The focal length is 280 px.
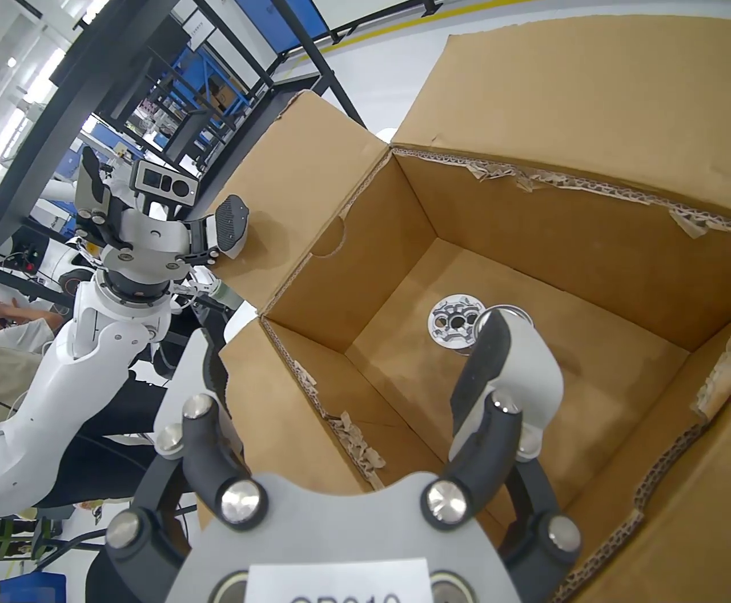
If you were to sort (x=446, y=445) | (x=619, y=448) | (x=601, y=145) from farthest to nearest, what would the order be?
(x=446, y=445), (x=619, y=448), (x=601, y=145)

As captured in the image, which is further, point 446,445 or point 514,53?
point 446,445

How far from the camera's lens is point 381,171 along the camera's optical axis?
29.5cm

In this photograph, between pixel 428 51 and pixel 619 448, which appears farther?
pixel 428 51

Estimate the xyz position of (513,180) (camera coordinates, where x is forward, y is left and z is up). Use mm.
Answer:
(201, -115, 88)

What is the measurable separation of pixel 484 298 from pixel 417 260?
0.11 meters

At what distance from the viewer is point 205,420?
7.3 cm

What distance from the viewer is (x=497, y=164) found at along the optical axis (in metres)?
0.21

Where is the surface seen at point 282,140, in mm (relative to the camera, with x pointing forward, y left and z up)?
(306, 88, 179)

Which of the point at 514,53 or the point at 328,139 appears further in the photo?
the point at 328,139

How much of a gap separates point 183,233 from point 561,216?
1.072ft

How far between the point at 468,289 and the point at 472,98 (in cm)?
19.9

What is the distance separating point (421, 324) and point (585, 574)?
10.50 inches

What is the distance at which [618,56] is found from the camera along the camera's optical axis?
0.533 feet

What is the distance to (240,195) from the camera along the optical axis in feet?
1.03

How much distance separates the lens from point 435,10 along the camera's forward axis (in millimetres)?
2039

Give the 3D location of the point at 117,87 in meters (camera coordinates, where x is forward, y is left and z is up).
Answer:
(1.042, 1.010, 0.883)

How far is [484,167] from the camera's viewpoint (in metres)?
0.21

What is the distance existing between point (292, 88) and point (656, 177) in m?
0.89

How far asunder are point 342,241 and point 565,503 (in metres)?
0.32

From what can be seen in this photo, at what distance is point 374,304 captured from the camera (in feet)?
1.29

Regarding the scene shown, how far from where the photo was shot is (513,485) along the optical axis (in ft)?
0.26

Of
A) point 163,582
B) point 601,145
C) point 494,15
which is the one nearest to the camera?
point 163,582
